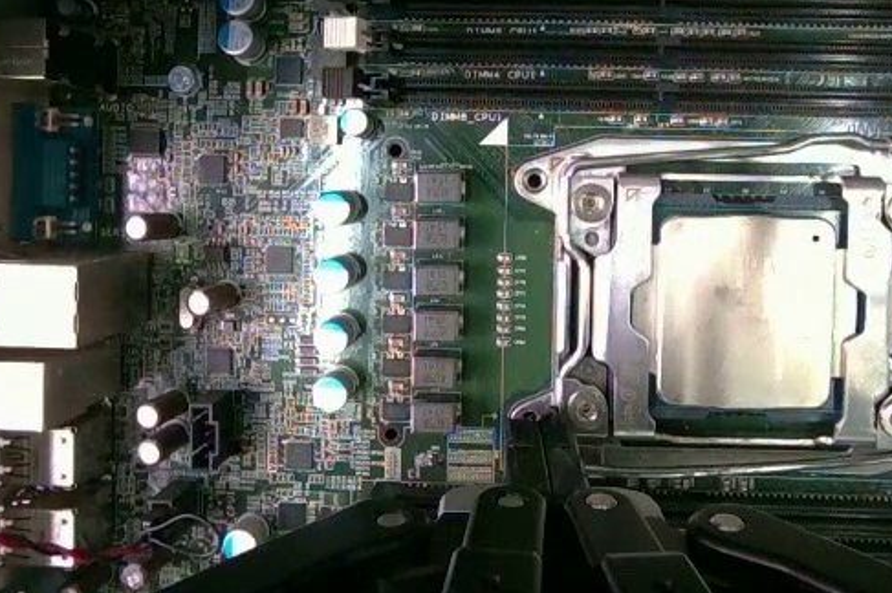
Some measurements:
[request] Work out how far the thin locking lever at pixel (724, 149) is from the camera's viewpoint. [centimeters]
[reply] approx. 16 cm
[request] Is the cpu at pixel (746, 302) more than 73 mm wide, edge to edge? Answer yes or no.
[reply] no
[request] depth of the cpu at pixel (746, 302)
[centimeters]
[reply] approx. 16 cm
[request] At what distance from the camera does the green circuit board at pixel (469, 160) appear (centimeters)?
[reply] approx. 17 cm
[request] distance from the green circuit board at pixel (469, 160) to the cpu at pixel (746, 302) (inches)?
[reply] approx. 3 in
